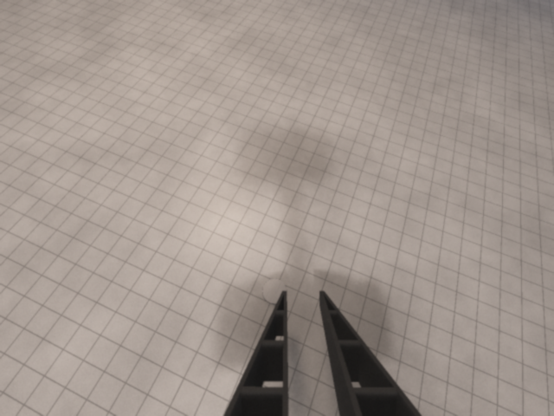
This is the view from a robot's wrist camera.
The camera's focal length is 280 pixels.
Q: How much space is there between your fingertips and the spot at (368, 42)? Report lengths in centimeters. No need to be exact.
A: 35 centimeters
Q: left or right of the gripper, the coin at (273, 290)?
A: Left
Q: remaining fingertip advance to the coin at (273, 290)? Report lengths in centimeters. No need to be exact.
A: 3 centimeters
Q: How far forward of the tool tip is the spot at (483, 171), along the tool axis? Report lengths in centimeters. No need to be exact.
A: 12 centimeters
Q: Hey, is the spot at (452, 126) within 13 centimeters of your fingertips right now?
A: Nope
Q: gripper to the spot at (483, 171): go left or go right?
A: Right
